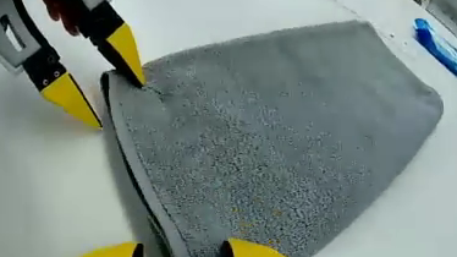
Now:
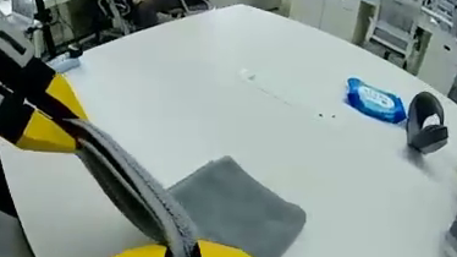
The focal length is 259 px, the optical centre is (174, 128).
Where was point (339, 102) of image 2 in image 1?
[407, 34]
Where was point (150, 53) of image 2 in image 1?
out of view
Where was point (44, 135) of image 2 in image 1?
moved
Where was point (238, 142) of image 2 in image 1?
[298, 24]
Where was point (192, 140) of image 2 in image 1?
[233, 7]
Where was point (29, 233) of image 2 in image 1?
out of view
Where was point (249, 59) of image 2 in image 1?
out of view
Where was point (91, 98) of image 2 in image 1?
out of view
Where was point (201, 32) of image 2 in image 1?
out of view
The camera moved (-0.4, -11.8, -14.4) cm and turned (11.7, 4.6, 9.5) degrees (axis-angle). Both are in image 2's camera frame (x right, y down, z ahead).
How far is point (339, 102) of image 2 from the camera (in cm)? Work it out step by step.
In image 1: (407, 34)
Lens distortion: too large to triangulate
Estimated depth ~ 54.0 cm
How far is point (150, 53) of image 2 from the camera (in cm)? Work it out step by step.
In image 1: out of view, so can't triangulate
Estimated depth ~ 75.4 cm
